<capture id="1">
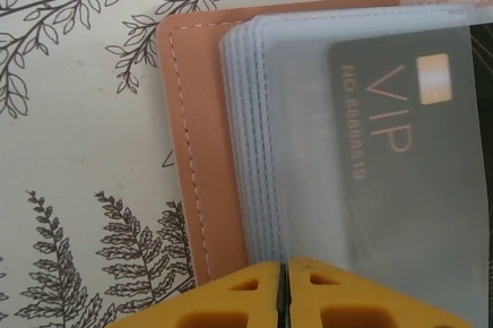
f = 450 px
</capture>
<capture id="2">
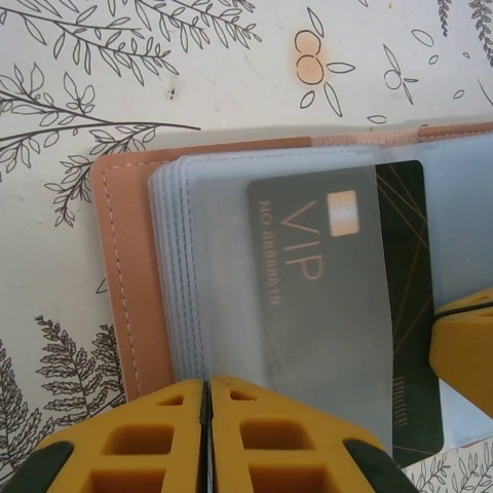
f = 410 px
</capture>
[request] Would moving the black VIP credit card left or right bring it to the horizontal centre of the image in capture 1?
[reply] Left
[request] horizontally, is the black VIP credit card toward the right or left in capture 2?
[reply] Right
